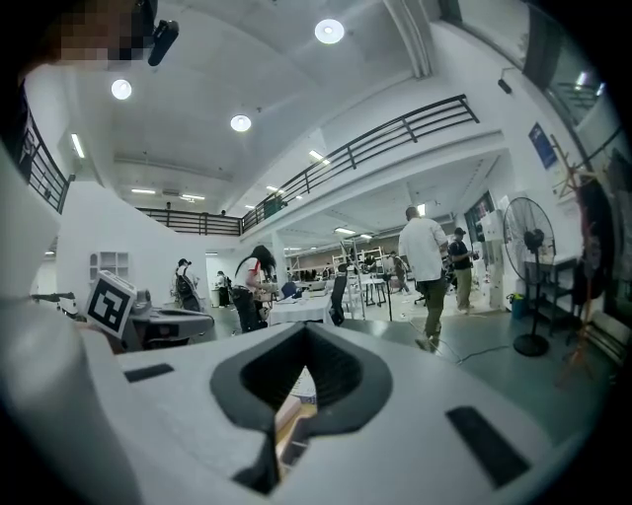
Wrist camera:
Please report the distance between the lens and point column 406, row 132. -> Looks like 197.4 cm.
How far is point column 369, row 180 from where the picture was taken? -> I'd say 237.1 cm.
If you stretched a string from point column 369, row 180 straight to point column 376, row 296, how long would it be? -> Close to 348.8 cm.
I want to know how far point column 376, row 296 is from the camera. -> Somewhere near 436.2 cm.
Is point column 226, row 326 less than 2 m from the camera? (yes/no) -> no
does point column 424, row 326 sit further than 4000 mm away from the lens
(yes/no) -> no
